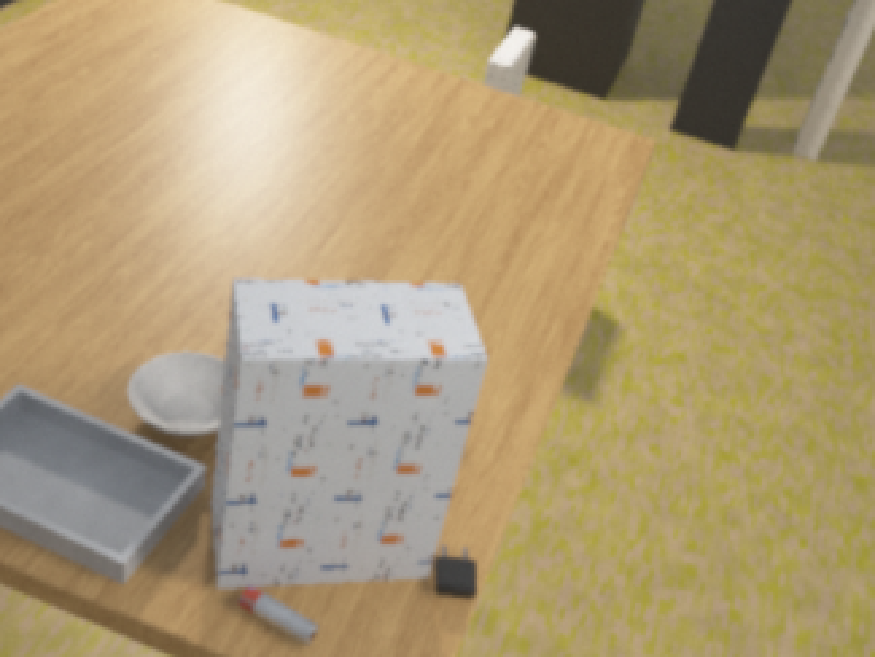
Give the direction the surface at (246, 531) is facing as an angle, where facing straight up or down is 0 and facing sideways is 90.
90 degrees
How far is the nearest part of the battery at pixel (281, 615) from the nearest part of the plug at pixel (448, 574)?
10.8cm
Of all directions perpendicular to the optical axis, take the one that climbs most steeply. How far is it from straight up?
38 degrees
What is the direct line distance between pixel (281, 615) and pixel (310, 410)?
18.6cm
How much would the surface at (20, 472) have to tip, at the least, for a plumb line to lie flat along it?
90 degrees
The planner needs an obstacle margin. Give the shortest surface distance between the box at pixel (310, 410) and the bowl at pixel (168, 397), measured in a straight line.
6.0cm
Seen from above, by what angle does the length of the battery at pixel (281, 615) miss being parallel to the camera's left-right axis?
29 degrees
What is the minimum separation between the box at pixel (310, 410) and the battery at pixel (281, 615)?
0.8cm
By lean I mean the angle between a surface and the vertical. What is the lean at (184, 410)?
89 degrees
